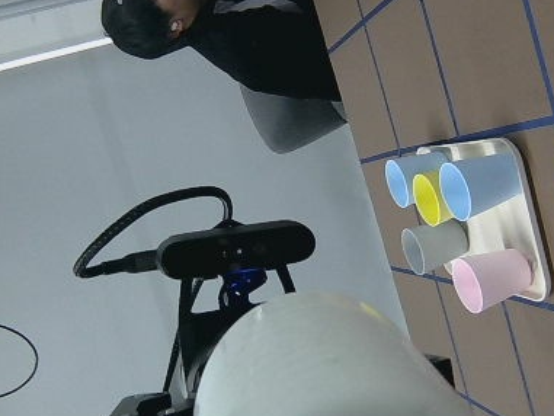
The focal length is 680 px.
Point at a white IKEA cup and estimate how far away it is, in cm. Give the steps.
Position in the image: (431, 248)
Opposite edges: (405, 253), (467, 239)
Apparent size = √((467 - 405)² + (253 - 239)²) = 64 px
Physical size ≈ 9.9 cm
Depth = focal length · physical size / apparent size = 680 · 9.9 / 64 = 105.2 cm
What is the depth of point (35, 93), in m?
2.270
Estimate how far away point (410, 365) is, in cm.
14.1
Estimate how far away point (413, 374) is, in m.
0.134
